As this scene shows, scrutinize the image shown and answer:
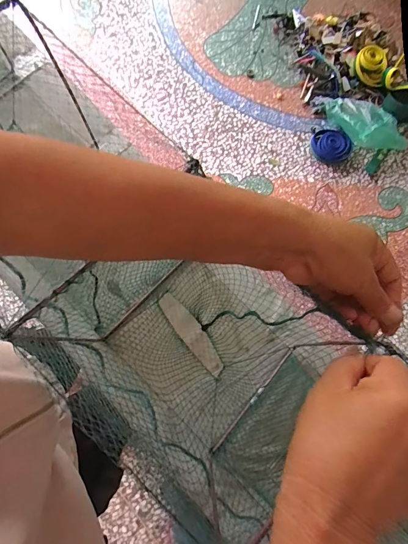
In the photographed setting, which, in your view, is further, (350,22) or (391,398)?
(350,22)

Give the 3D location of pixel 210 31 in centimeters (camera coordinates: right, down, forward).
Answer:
(2.8, -104.4, 148.4)

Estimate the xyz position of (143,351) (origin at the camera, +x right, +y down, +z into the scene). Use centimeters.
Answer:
(-9.1, 12.0, 51.2)

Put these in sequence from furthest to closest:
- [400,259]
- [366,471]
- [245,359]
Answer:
[400,259] → [245,359] → [366,471]

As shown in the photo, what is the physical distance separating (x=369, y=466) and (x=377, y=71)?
161.8 cm

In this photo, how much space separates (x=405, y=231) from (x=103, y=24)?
1.482 metres

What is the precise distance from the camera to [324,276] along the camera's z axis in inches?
9.59

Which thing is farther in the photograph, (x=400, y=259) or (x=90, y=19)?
(x=90, y=19)

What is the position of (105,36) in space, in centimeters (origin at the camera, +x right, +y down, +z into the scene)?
(-40.8, -97.7, 142.2)

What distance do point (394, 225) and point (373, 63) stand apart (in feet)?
2.119

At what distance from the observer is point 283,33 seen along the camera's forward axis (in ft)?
4.867

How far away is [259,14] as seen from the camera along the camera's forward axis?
150.9cm

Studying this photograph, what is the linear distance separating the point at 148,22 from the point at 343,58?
32.76 inches

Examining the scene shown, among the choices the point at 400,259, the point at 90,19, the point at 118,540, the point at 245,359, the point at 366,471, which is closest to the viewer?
the point at 366,471

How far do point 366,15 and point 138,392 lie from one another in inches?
72.80

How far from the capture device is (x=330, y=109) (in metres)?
1.349

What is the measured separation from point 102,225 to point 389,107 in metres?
1.646

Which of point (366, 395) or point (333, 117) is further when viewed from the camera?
point (333, 117)

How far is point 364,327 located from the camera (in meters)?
0.261

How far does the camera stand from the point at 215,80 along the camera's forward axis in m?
1.413

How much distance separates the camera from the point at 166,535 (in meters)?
1.048

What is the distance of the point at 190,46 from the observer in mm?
1455

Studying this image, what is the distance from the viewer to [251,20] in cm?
149.4
